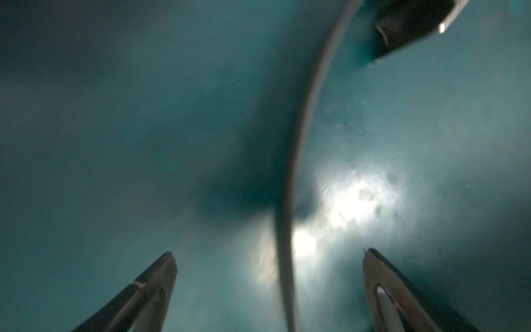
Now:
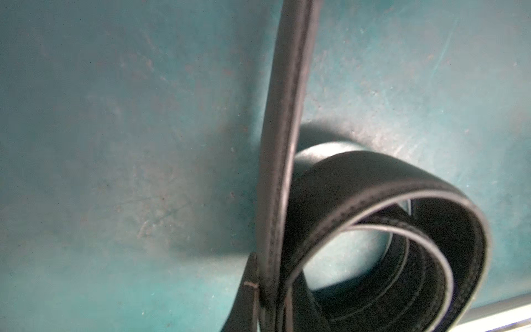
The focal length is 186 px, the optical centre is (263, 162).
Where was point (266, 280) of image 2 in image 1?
moved
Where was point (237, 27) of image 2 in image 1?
out of view
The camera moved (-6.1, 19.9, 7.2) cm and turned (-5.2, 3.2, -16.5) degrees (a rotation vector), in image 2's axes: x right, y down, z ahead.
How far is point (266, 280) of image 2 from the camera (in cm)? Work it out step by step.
Match in image 1: it moved, so can't triangulate
Estimated depth ≈ 6.7 cm
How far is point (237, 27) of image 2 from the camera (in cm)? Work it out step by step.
Match in image 1: out of view, so can't triangulate
Estimated depth ≈ 8.2 cm
